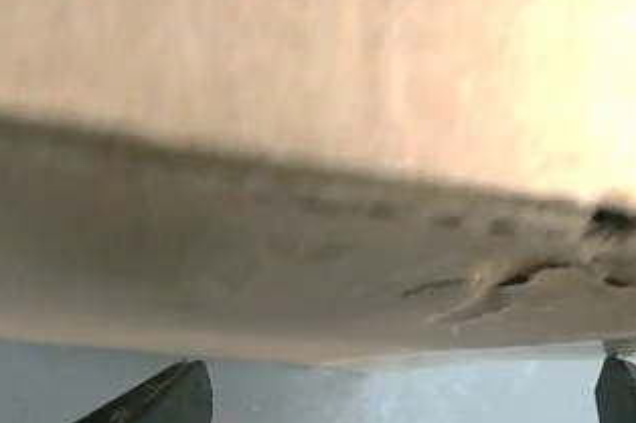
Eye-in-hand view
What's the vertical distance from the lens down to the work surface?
Approximately 29.6 cm.

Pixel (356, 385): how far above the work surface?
Approximately 0.0 cm.

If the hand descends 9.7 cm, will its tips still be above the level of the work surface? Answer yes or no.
Yes.

